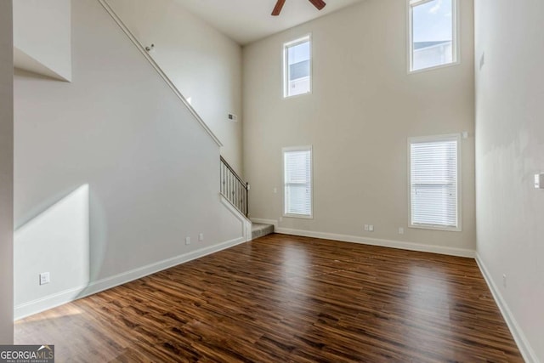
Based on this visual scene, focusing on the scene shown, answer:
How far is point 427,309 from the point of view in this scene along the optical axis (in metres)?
2.85

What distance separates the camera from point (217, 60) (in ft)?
22.7

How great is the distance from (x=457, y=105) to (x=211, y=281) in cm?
522

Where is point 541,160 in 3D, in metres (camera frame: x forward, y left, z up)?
(1.80, -1.86, 0.15)

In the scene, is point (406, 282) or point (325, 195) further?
point (325, 195)

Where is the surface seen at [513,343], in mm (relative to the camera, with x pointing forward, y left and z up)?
(2264, -2100, -1402)

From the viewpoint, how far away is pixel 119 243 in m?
3.67

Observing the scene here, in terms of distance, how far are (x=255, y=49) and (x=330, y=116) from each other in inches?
124

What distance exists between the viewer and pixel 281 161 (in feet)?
22.7

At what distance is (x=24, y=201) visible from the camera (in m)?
2.80

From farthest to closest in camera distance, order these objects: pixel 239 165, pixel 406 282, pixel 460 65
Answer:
pixel 239 165 → pixel 460 65 → pixel 406 282

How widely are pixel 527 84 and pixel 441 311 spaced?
2302 mm

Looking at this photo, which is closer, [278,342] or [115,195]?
[278,342]

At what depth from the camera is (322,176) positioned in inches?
248

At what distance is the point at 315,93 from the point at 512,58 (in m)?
4.24

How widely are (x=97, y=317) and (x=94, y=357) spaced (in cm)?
76

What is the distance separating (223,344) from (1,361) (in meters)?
1.43

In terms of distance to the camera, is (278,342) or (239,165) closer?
(278,342)

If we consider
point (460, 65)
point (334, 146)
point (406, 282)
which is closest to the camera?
point (406, 282)

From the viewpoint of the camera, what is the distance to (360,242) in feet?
19.0

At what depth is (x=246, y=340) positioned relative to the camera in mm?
2336

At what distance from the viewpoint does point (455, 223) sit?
4863 millimetres

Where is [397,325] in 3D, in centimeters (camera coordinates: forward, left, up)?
(254, -122, -140)
